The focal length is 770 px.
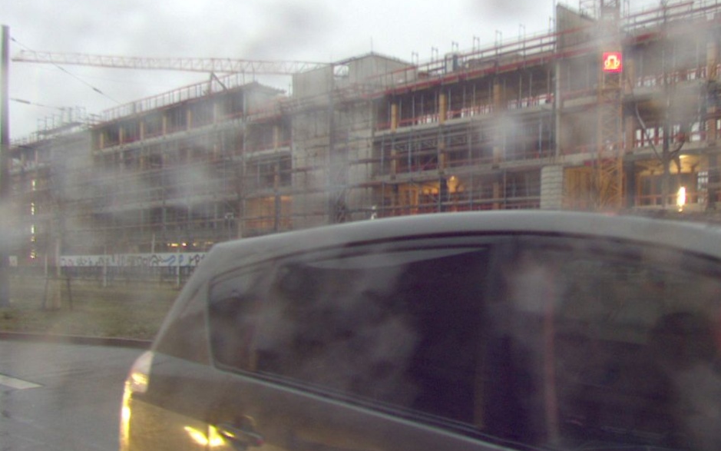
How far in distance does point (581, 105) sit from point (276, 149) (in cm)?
3413

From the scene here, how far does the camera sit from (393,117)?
64.5m

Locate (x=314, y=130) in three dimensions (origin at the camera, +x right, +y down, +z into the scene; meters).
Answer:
(-4.05, -8.52, 72.09)

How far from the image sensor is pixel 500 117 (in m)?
56.2

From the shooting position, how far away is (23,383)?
383 inches

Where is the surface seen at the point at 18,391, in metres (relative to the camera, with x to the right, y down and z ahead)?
(-3.82, 1.82, 8.97)

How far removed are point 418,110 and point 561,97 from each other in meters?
19.1

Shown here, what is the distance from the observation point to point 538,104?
56515mm

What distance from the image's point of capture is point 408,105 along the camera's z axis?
66.6 m

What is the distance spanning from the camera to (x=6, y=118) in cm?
2862

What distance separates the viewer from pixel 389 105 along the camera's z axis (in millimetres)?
66771

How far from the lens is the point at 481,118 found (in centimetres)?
5750

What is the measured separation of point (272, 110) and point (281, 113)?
4445 millimetres

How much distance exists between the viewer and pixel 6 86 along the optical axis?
94.1ft

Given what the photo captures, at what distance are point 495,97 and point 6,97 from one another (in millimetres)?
36258

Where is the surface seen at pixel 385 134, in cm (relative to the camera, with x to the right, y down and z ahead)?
(224, -752, 6507)
